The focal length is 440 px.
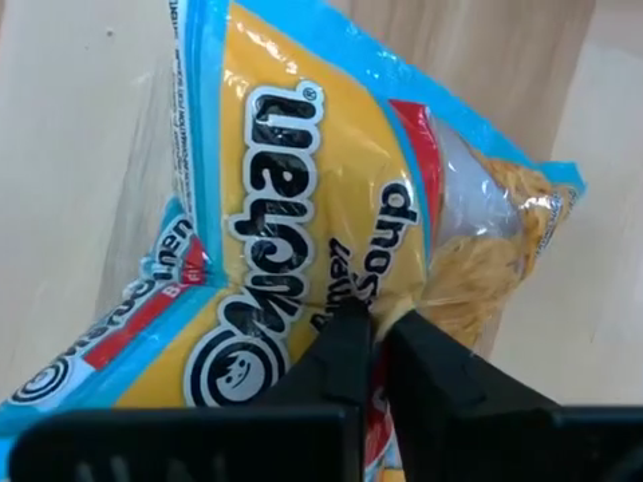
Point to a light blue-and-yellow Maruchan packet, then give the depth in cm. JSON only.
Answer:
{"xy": [344, 229], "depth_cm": 9.8}

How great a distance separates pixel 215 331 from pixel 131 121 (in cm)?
6.6

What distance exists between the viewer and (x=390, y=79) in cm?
11.2

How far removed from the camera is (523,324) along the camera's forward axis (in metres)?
0.139

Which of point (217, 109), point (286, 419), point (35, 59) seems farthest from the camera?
point (35, 59)

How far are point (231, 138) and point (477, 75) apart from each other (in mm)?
74

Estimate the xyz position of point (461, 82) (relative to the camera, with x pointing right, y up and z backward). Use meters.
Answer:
(0.040, 0.045, -0.122)

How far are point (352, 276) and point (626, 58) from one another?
10.5 cm

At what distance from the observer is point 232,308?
0.326 ft

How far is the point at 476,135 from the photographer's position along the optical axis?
0.119 meters

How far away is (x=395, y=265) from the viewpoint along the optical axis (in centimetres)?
9.9

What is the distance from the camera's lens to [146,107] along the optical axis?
120mm

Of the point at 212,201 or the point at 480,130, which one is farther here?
the point at 480,130

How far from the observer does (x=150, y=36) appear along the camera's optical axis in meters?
0.117

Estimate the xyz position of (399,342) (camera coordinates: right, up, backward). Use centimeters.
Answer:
(1.5, -1.9, -8.2)

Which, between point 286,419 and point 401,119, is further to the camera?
point 401,119

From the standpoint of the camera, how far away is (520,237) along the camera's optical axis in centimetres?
11.0

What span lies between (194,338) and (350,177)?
4.8cm
